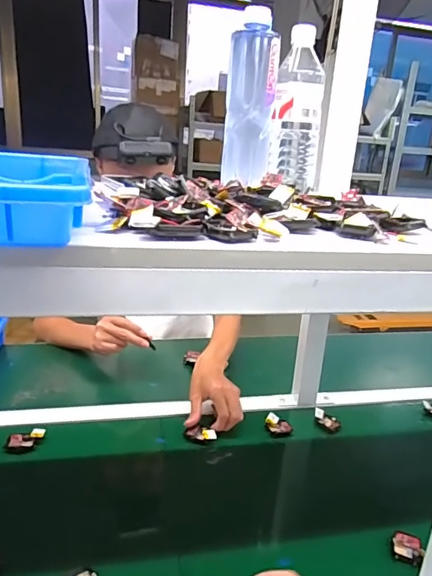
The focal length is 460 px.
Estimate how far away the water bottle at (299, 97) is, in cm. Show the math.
Endpoints: (306, 23), (289, 184)
Actual size: about 22.5 cm
Apparent size = sqrt((306 - 289)^2 + (184 - 23)^2) = 162 px
Distance = focal length * actual size / apparent size = 460 * 22.5 / 162 = 63.9 cm
